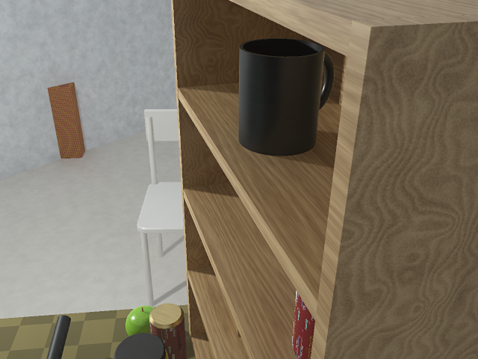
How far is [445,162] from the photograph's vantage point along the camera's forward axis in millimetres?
220

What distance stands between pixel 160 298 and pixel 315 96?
202.8cm

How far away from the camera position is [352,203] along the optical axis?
214mm

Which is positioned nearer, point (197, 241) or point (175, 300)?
point (197, 241)

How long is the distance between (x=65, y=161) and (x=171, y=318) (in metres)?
3.15

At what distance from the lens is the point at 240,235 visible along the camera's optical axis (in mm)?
576

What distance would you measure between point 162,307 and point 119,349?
0.332ft

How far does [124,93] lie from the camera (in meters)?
3.85

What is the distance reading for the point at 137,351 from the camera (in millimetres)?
634

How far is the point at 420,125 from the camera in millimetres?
205

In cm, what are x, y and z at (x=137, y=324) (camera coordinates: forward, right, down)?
(79.9, -17.5, 24.9)

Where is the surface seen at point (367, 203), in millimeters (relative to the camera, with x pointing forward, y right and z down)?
(216, 60, 11)

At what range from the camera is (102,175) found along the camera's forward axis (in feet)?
11.13

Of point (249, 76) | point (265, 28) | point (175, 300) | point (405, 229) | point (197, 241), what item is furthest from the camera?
point (175, 300)

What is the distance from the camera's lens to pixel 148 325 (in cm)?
80.0

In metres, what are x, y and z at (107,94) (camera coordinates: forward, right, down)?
(3.739, -1.059, -0.685)

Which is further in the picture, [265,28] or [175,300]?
[175,300]

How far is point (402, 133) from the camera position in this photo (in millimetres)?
204

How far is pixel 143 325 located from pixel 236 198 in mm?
311

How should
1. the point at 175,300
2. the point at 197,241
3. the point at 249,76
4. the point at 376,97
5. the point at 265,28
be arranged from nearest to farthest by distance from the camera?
the point at 376,97
the point at 249,76
the point at 265,28
the point at 197,241
the point at 175,300

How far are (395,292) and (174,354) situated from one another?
0.54 m

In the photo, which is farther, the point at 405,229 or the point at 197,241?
the point at 197,241

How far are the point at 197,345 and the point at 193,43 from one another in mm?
511
